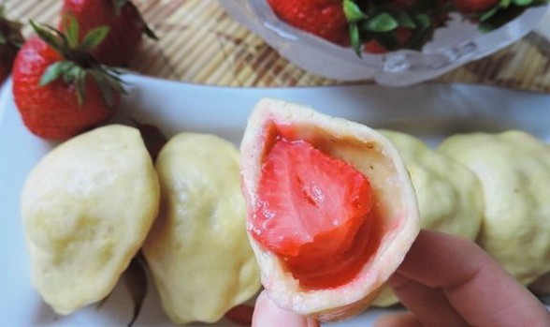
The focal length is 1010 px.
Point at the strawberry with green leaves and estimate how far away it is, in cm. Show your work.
Location: (64, 82)
Edge pixels: (54, 29), (72, 136)
Size in the image = sqrt((72 - 54)^2 + (136 - 29)^2) = 109 px
Physical size ≈ 3.6 cm
Distance from the camera = focal length * physical size / size in the image = 1010 * 3.6 / 109 = 33.4 cm
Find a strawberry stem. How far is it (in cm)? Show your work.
Location: (79, 60)
Edge pixels: (32, 21), (113, 104)
Size in the image = sqrt((113 - 32)^2 + (104 - 21)^2) = 116 px
Physical size ≈ 3.9 cm
Distance from the camera = focal length * physical size / size in the image = 1010 * 3.9 / 116 = 34.0 cm
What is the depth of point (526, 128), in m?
0.382
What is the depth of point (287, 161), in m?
0.247
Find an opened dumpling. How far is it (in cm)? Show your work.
Location: (325, 208)
Edge pixels: (289, 103), (356, 313)
Size in the image = sqrt((356 - 289)^2 + (313 - 103)^2) = 220 px
Physical size ≈ 5.3 cm
Distance from the camera = focal length * physical size / size in the image = 1010 * 5.3 / 220 = 24.3 cm
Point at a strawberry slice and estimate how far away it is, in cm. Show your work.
Location: (312, 211)
Edge pixels: (281, 138), (339, 282)
Size in the image = sqrt((339 - 281)^2 + (282 - 138)^2) = 155 px
Physical size ≈ 3.7 cm
Distance from the camera = focal length * physical size / size in the image = 1010 * 3.7 / 155 = 24.1 cm
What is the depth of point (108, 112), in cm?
35.1
